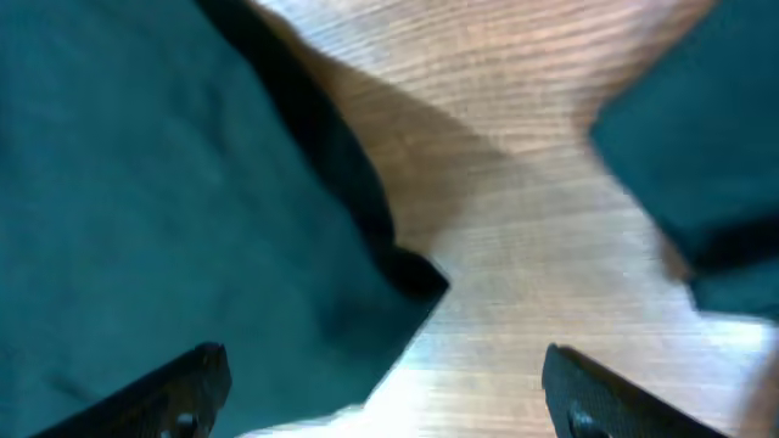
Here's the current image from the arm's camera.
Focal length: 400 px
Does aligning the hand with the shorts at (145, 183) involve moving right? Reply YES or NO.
NO
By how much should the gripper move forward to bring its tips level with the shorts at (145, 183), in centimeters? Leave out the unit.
9.5
